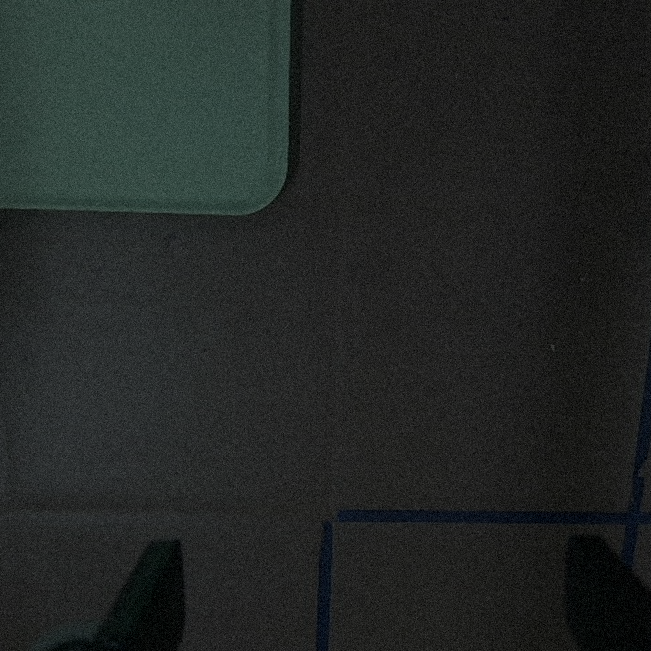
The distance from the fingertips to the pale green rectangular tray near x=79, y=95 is 14.6 inches.
